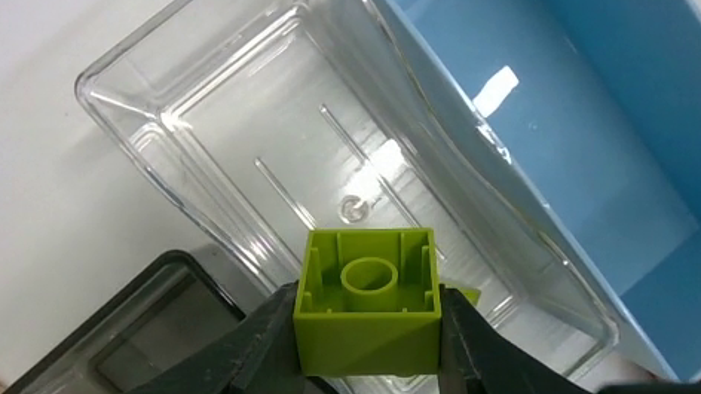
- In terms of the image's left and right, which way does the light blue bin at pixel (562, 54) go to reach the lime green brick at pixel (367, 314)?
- Left
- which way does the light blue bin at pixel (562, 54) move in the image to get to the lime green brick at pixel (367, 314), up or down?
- Down
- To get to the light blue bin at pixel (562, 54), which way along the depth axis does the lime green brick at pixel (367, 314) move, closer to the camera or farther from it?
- Farther
